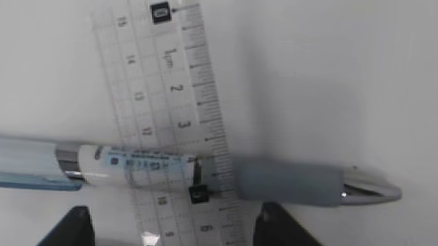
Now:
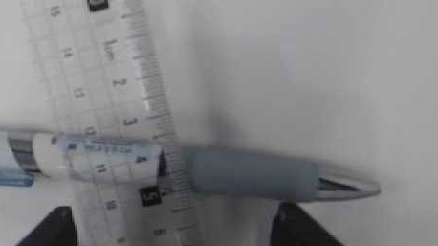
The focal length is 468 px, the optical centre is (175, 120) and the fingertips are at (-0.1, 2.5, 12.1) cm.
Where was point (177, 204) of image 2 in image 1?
[222, 203]
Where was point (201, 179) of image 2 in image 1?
[246, 183]
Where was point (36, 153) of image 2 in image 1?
[81, 163]
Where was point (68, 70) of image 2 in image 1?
[130, 75]
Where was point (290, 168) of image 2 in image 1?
[319, 175]
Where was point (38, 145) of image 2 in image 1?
[83, 156]
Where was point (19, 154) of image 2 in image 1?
[65, 164]
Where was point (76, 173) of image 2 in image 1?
[118, 180]
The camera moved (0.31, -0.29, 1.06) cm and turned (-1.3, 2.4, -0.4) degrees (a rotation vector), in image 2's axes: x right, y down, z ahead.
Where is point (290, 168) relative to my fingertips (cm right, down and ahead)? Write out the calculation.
Same point in image 1: (319, 175)
Lens distortion: small
With the camera's turn undone = (319, 175) rotated by (1.3, -2.4, 0.4) degrees = (297, 165)
Parallax in x = 297 − 290 = 7 px, too small to triangulate
Depth ≈ 11.7 cm
Right of the camera = (x − centre x) × depth ÷ focal length = (290 − 175) × 11.7 ÷ 468 = 2.9 cm
Down from the camera = (y − centre y) × depth ÷ focal length = (168 − 120) × 11.7 ÷ 468 = 1.2 cm
Offset = (right, down, depth) − fingertips = (2.9, 1.2, 11.7) − (-0.1, 2.5, 12.1) = (3.0, -1.3, -0.4) cm
Between the fingers? maybe
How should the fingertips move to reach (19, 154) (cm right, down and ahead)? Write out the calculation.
Same point in image 1: (65, 164)
Lens distortion: small
With the camera's turn undone = (65, 164) rotated by (1.3, -2.4, 0.4) degrees = (44, 153)
Parallax in x = 44 − 19 = 25 px
Pixels from centre = 44 − 175 = -131 px
Depth = (focal length × move right − pixels from centre × move ahead) ÷ parallax = (468 × 0.31 − (-131) × 1.06) ÷ 25 = (145.08 − (-138.86)) ÷ 25 = 283.94 ÷ 25 = 11.4 cm
Right of the camera = (x − centre x) × depth ÷ focal length = (19 − 175) × 11.4 ÷ 468 = -3.8 cm
Down from the camera = (y − centre y) × depth ÷ focal length = (154 − 120) × 11.4 ÷ 468 = 0.8 cm
Offset = (right, down, depth) − fingertips = (-3.8, 0.8, 11.4) − (-0.1, 2.5, 12.1) = (-3.7, -1.7, -0.7) cm
Between the fingers? no
